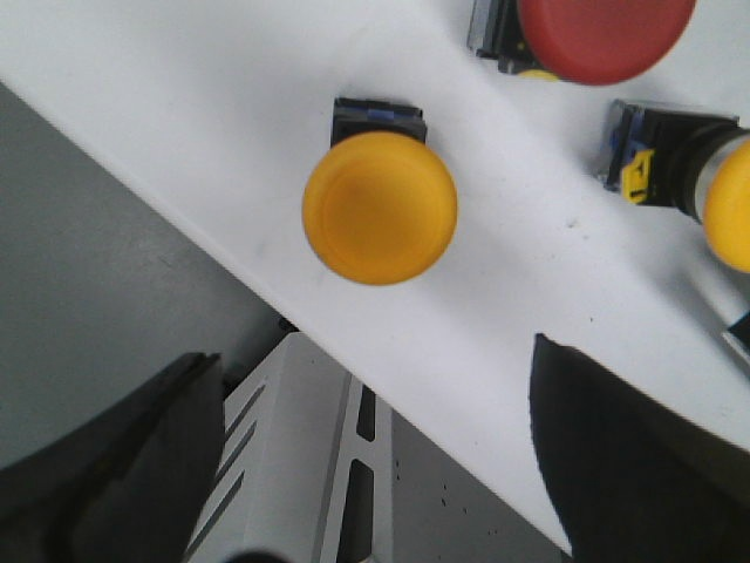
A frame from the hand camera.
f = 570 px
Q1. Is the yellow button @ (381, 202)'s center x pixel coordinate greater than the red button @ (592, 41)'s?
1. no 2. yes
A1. 1

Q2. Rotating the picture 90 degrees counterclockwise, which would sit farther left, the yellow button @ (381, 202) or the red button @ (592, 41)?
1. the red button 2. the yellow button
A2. 1

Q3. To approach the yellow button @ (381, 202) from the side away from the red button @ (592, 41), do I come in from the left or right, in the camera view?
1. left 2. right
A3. 1

